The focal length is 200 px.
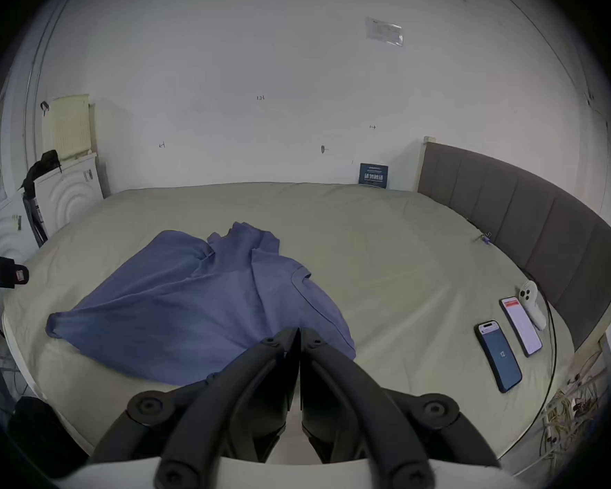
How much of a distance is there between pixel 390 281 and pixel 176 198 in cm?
92.4

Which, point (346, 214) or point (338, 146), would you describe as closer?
point (346, 214)

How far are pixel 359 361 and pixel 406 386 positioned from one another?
78 mm

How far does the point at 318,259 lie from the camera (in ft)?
1.391

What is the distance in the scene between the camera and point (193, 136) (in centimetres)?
88.5

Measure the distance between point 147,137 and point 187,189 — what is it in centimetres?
52.6

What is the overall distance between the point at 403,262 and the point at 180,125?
1263 millimetres

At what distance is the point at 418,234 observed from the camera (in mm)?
528

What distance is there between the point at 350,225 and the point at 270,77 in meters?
0.880

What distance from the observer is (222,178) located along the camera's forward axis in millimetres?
1032

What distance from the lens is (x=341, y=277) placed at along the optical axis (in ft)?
1.246

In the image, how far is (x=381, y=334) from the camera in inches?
10.66

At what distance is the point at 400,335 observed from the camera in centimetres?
26.8

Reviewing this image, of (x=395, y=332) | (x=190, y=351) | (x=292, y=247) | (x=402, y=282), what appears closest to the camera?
(x=190, y=351)

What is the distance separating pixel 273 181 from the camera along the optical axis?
1.027 metres

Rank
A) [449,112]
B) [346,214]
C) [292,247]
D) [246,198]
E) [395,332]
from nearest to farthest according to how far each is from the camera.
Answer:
[395,332], [292,247], [346,214], [246,198], [449,112]

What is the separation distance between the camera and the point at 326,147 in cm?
98.2

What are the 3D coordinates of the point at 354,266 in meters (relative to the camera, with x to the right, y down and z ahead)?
(0.104, 0.047, 0.406)

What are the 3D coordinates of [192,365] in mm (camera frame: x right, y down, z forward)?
(-144, 156, 194)

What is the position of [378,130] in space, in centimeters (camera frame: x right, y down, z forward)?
(41.0, -62.8, 92.9)

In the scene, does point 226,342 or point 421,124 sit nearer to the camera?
point 226,342

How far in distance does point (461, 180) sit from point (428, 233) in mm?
387

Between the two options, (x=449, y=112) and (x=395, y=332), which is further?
(x=449, y=112)
